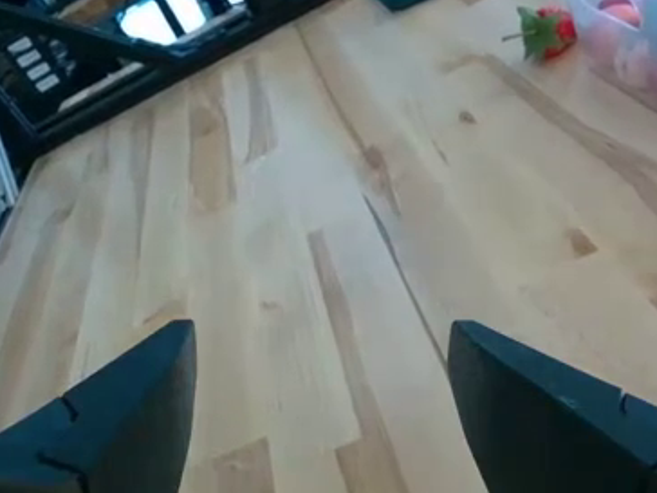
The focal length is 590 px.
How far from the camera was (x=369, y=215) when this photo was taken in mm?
366

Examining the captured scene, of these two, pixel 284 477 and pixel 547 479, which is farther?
pixel 284 477

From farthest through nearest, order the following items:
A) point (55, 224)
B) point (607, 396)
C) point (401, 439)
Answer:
1. point (55, 224)
2. point (401, 439)
3. point (607, 396)

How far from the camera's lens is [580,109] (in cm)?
35.9

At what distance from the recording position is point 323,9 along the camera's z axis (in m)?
0.68

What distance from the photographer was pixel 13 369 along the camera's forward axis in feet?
1.32

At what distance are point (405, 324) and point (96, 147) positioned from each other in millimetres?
520

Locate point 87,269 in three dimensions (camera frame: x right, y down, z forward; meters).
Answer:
(-0.196, 0.019, 0.464)

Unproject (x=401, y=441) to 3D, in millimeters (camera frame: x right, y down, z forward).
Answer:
(30, 81, 246)

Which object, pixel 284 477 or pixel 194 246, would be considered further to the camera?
pixel 194 246

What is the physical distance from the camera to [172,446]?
0.09m

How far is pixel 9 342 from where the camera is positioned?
1.416 feet

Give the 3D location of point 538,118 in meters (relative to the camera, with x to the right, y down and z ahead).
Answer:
(0.128, -0.078, 0.369)

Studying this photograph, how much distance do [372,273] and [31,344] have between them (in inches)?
10.41

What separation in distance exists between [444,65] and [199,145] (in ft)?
0.77

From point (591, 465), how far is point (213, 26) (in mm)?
763

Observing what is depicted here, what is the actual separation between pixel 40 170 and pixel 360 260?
1.734 feet

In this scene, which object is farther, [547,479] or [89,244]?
[89,244]

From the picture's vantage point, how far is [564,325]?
0.841 ft

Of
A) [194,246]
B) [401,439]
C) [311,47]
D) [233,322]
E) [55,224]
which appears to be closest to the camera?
[401,439]

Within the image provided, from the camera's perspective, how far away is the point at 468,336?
10.1 cm

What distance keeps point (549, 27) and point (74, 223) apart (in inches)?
16.91

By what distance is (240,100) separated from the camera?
0.59m
